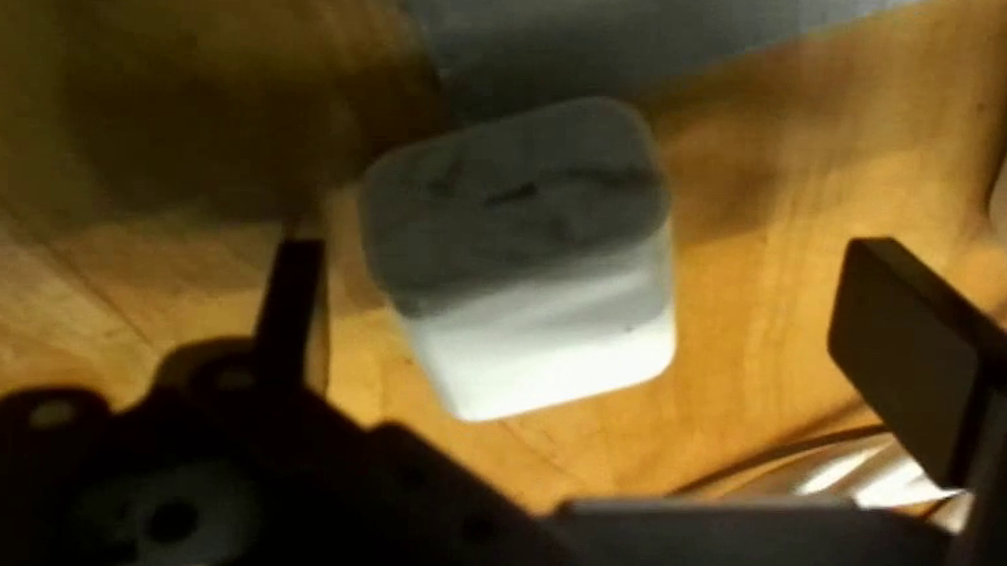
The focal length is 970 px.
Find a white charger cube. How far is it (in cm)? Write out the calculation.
Position in the image: (527, 284)
Opposite edges: (388, 301), (669, 223)
Size in pixels = √((669 − 388)² + (301 − 223)²) = 292 px
True size ≈ 3.8 cm
Distance = focal length × true size / size in pixels = 970 × 3.8 / 292 = 12.6 cm
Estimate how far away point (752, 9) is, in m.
0.129
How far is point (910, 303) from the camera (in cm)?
14.3
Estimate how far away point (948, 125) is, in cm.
15.9
